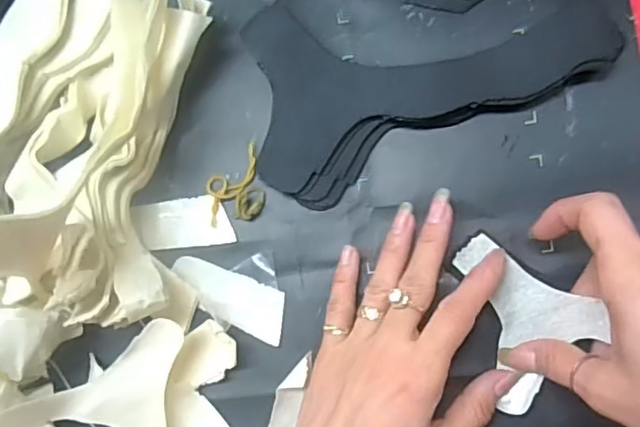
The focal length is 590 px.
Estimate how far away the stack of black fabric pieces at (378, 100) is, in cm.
31.8
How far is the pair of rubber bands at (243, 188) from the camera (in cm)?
32.5
